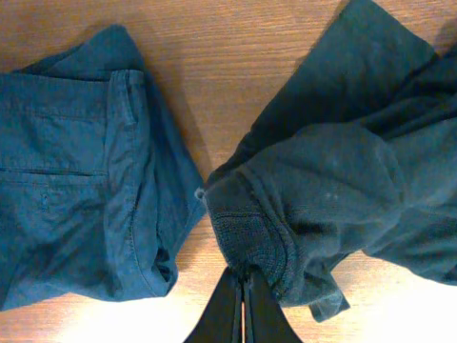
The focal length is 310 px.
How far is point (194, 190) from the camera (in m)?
0.30
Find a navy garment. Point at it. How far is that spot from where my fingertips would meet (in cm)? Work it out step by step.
Where the fingertips would meet: at (243, 281), depth ≈ 9.5 cm
Navy garment: at (72, 210), depth ≈ 31.4 cm
Ahead = object depth - fingertip depth = 31.4 - 9.5 = 21.9 cm
Right of the fingertips ≈ -17.7 cm
Down from the fingertips ≈ 0.5 cm
Distance = √(ahead² + right² + down²) = √(21.9² + (-17.7)² + 0.5²) = 28.2 cm
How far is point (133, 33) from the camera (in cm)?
33.1
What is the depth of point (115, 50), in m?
0.31
